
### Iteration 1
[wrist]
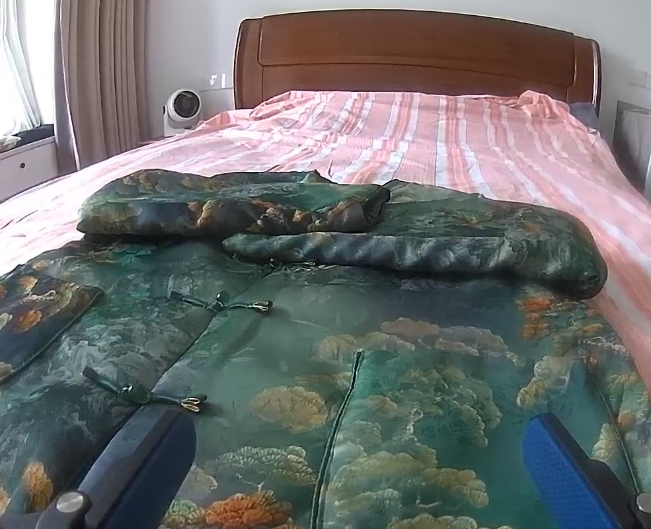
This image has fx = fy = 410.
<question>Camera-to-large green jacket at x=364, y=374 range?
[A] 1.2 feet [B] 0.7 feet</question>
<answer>[B] 0.7 feet</answer>
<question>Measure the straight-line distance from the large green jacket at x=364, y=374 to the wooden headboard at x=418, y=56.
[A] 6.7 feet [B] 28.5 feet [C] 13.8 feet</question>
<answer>[A] 6.7 feet</answer>
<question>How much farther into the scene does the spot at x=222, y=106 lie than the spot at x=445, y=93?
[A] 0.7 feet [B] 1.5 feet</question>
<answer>[B] 1.5 feet</answer>

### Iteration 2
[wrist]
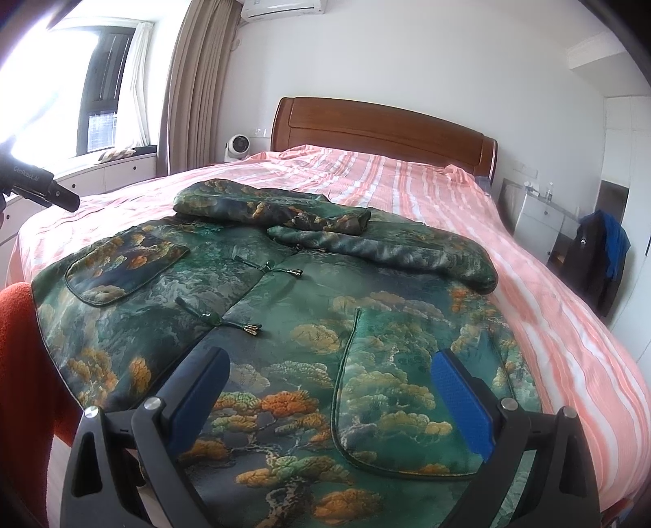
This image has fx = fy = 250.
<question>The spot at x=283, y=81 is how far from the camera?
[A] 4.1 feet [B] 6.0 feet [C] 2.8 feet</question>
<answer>[B] 6.0 feet</answer>
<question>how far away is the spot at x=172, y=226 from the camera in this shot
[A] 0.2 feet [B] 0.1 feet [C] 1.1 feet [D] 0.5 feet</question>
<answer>[C] 1.1 feet</answer>
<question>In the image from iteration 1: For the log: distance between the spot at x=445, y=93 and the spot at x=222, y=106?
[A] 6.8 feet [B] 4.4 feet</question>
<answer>[B] 4.4 feet</answer>

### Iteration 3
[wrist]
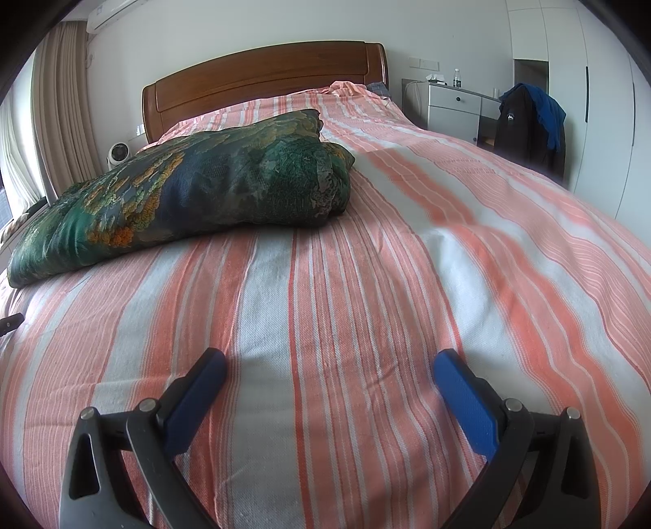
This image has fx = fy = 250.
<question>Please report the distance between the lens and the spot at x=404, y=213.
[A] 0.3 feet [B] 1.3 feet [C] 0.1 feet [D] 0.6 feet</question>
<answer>[D] 0.6 feet</answer>
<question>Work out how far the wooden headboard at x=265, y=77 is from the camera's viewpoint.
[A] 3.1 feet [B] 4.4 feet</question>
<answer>[B] 4.4 feet</answer>
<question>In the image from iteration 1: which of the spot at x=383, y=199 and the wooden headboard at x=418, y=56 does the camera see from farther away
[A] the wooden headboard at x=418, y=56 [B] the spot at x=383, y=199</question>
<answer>[A] the wooden headboard at x=418, y=56</answer>
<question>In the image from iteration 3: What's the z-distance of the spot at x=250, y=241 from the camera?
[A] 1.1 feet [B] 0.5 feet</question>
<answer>[B] 0.5 feet</answer>
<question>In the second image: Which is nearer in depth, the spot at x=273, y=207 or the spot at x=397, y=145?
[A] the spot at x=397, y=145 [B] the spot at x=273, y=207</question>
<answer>[B] the spot at x=273, y=207</answer>
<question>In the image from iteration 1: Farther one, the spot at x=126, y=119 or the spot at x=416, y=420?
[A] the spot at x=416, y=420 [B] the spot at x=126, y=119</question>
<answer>[B] the spot at x=126, y=119</answer>
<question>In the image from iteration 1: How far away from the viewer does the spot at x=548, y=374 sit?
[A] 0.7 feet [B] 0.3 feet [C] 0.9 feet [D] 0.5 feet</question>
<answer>[A] 0.7 feet</answer>
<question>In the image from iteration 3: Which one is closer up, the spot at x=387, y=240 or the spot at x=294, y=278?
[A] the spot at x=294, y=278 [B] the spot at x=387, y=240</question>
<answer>[A] the spot at x=294, y=278</answer>
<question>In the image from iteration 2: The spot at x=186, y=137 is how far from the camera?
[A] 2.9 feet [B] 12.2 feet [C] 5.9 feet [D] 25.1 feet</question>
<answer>[C] 5.9 feet</answer>
